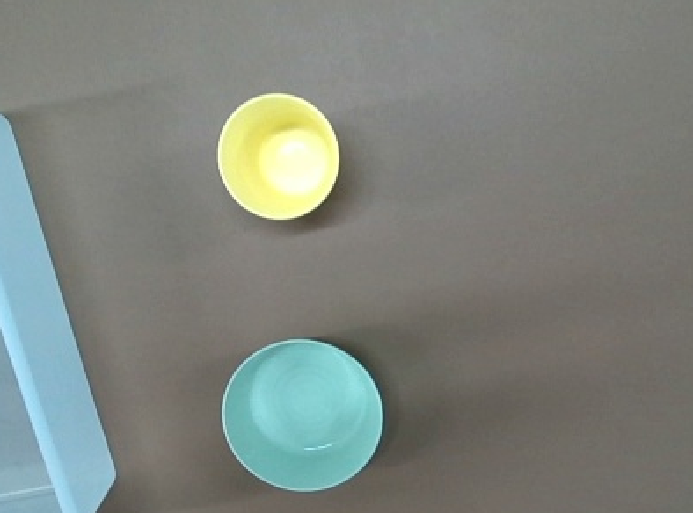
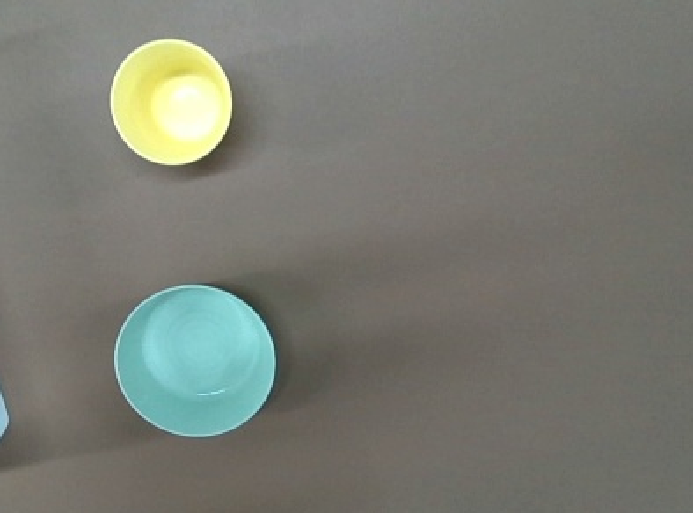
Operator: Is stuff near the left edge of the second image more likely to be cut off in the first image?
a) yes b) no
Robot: b)
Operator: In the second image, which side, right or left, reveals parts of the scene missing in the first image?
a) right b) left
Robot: a)
